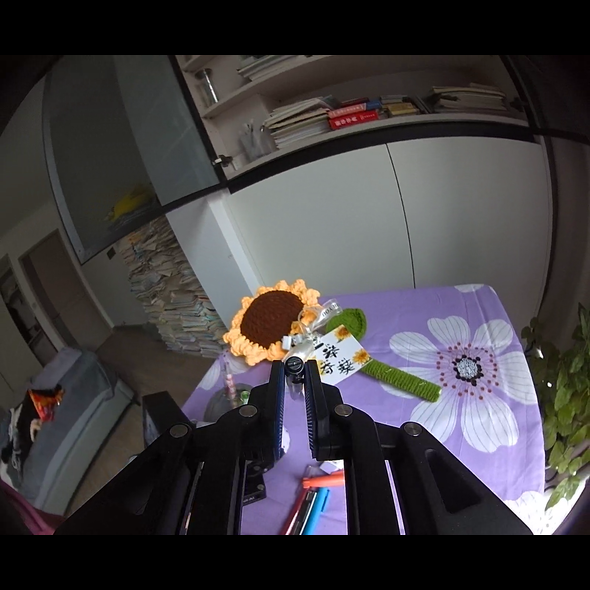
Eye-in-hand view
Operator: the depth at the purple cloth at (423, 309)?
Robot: Roughly 37.5 cm from the viewpoint.
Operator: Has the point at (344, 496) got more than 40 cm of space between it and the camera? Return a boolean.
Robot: False
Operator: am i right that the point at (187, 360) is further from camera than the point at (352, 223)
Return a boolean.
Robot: True
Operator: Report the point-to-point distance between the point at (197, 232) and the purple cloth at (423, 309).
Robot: Best guess: 72.0 cm.
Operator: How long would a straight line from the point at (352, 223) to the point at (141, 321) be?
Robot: I get 268.1 cm.
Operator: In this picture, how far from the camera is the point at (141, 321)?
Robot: About 231.9 cm from the camera.
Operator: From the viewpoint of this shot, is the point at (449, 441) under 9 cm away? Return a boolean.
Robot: False
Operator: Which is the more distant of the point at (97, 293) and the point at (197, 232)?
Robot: The more distant is the point at (97, 293).
